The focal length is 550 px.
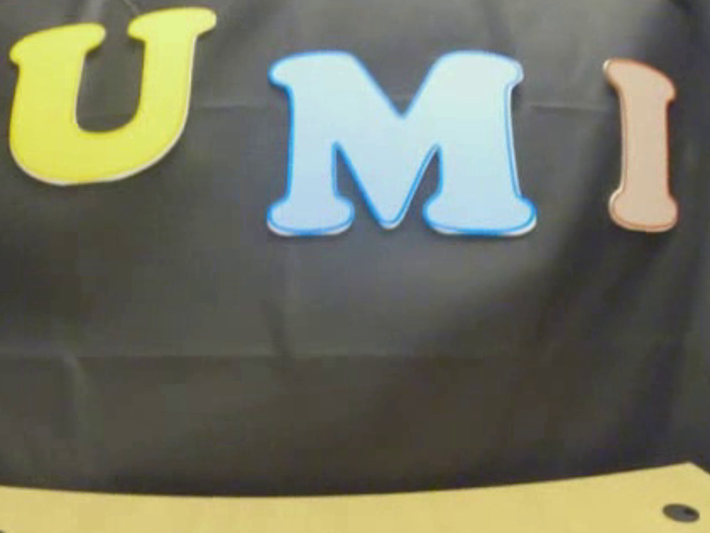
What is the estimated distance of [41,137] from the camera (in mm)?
760

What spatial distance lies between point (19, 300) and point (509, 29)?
944mm

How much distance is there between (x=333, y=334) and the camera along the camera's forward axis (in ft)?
2.638

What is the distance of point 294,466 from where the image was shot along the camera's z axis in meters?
0.804

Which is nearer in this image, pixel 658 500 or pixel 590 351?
pixel 658 500

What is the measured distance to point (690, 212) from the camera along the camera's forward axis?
851mm

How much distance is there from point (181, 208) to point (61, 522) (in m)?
0.527

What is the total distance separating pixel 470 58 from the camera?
810 millimetres

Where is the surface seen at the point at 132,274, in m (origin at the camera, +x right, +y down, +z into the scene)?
(-0.334, 0.005, 0.771)

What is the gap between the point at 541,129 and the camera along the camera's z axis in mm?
828

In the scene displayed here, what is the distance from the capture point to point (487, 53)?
32.01 inches

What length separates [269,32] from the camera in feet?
2.580

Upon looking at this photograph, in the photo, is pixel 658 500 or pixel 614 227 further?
pixel 614 227

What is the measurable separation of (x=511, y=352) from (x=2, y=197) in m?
0.875

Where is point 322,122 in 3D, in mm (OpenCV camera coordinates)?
(-47, -251, 800)

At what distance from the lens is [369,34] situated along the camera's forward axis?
801mm

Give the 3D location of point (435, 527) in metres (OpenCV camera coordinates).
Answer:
(0.104, 0.353, 0.581)

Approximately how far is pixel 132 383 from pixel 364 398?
0.366 meters

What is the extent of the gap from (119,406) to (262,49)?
0.680m

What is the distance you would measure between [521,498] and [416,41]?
79.6 cm
